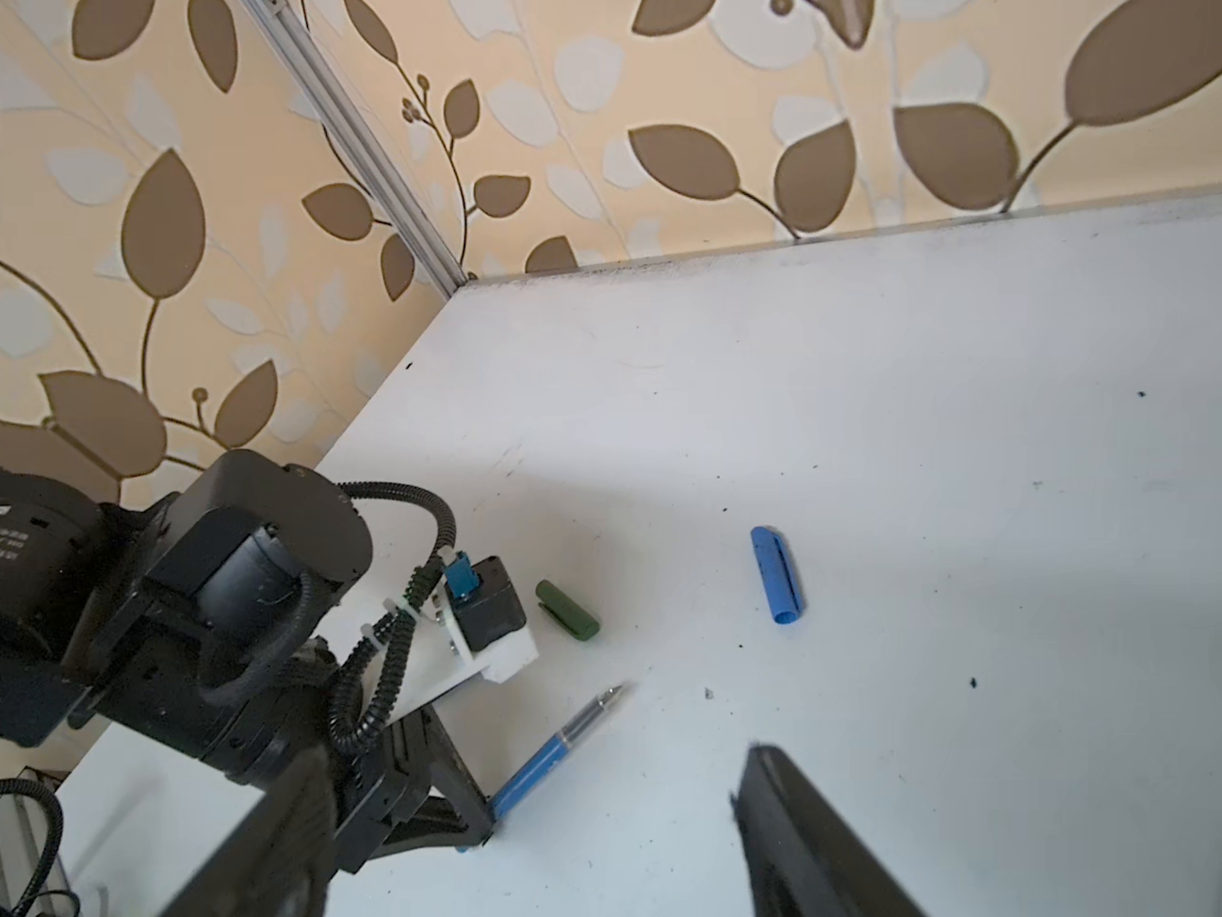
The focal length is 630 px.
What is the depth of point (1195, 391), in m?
0.320
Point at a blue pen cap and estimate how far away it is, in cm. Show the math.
Pixel: (770, 548)
Endpoints: (766, 528), (791, 622)
Size in pixels = sqrt((791 - 766)^2 + (622 - 528)^2) = 97 px
True size: about 5.5 cm
Depth = focal length * true size / size in pixels = 630 * 5.5 / 97 = 35.7 cm
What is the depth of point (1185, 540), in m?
0.282
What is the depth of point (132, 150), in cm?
67.2
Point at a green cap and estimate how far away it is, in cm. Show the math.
Pixel: (556, 602)
Endpoints: (536, 589), (593, 635)
Size in pixels = sqrt((593 - 536)^2 + (635 - 589)^2) = 73 px
True size: about 5.1 cm
Depth = focal length * true size / size in pixels = 630 * 5.1 / 73 = 44.0 cm
